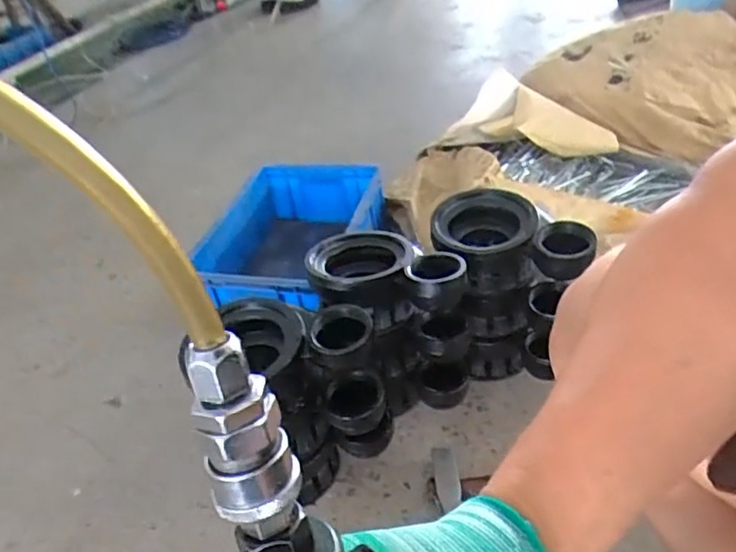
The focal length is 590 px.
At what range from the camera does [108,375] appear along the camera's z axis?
1.049 m

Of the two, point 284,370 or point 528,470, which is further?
point 284,370

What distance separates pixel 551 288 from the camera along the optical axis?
0.824 meters

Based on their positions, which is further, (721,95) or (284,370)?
(721,95)

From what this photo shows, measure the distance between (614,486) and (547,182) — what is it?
105.8 centimetres

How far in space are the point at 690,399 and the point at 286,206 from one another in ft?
3.529

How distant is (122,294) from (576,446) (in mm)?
1100

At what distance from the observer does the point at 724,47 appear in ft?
3.893

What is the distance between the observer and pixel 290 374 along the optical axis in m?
0.684

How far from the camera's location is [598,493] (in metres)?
0.250

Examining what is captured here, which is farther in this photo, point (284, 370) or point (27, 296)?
point (27, 296)

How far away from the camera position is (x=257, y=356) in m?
0.739

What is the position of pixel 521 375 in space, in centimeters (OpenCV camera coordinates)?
(24.1, 15.5, 92.0)

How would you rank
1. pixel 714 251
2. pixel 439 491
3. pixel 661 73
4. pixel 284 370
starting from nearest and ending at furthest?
pixel 714 251 → pixel 284 370 → pixel 439 491 → pixel 661 73

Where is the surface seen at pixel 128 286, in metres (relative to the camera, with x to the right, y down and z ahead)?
(-0.487, 0.021, 1.194)

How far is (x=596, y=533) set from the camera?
24.8 cm

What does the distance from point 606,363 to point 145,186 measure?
1678 millimetres

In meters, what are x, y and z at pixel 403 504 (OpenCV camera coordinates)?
(0.048, 0.305, 0.786)

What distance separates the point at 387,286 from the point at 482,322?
177 mm

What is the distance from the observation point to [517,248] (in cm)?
77.2

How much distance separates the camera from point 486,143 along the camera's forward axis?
129.9cm

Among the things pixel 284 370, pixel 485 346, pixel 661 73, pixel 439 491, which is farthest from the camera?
pixel 661 73

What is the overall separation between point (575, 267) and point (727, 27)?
836 mm
